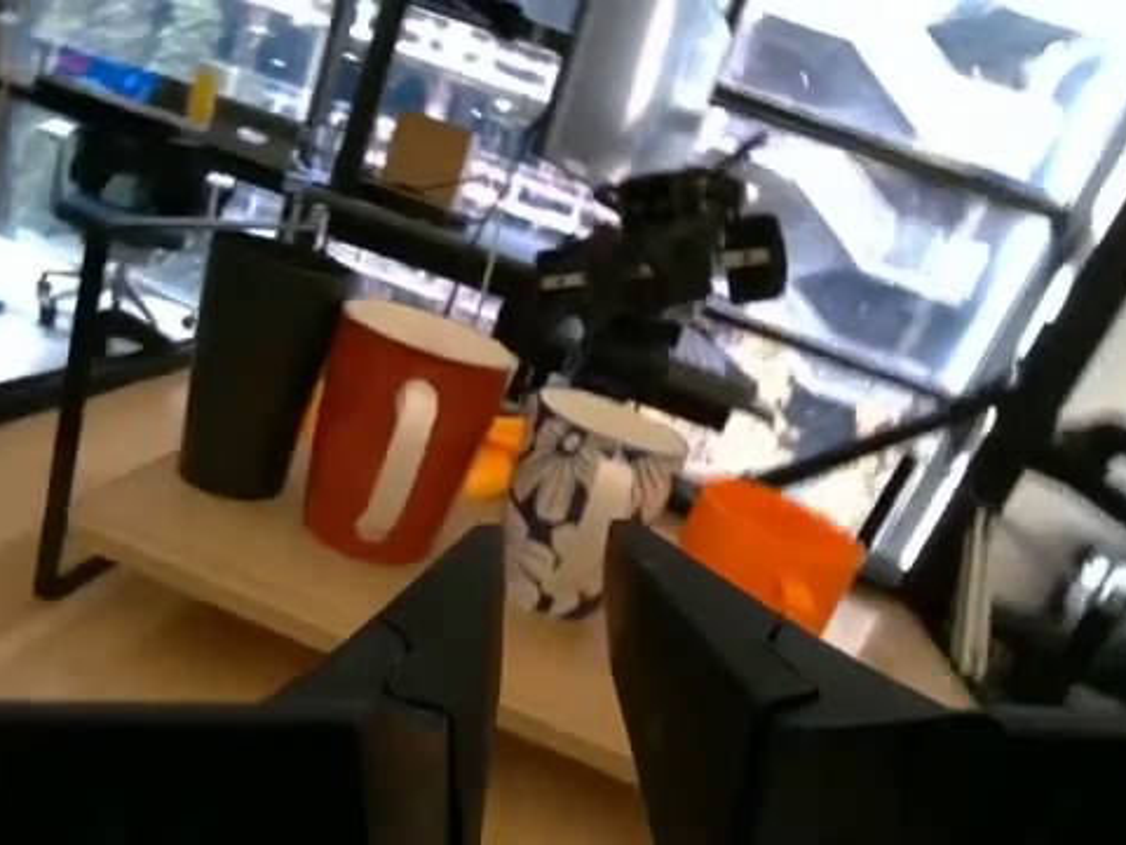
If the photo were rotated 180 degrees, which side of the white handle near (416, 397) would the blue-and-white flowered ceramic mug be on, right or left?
Left

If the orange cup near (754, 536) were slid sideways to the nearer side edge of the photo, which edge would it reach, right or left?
Right

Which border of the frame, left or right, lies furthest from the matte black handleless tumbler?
Right

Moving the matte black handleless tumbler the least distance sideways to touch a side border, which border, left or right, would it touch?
Left

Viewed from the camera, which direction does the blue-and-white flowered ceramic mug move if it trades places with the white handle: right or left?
Left

